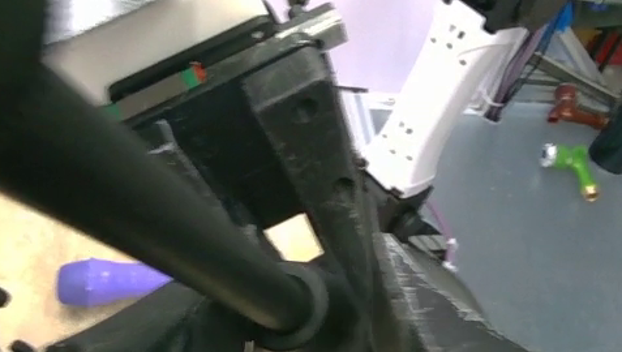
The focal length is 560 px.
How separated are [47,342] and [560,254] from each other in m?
0.612

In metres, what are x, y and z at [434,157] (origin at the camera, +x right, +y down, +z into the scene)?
(0.121, -0.019, 0.540)

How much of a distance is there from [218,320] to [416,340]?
0.036 m

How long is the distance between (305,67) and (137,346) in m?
0.089

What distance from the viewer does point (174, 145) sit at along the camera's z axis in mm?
148

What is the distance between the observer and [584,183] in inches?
31.63

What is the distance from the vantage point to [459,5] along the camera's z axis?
1.475 ft

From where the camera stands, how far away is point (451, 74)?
1.566ft

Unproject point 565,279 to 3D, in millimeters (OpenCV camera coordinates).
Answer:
(327, 133, 705)

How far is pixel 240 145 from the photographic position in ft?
0.556

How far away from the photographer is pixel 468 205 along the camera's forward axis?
2.507 ft

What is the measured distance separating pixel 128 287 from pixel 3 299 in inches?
6.30

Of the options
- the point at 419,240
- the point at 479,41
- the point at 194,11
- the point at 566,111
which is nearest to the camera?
the point at 194,11

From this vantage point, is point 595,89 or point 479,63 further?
point 595,89

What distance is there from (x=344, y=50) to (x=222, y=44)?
70.2 centimetres

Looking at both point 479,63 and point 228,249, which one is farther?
point 479,63

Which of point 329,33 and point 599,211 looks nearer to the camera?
point 329,33

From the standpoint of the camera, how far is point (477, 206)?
2.508ft

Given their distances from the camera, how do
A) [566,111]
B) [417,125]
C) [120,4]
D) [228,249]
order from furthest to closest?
[566,111]
[417,125]
[120,4]
[228,249]

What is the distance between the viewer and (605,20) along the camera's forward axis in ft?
4.700

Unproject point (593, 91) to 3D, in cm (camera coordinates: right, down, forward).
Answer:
(50.7, -15.1, 96.6)

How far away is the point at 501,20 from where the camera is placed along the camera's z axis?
0.428 m
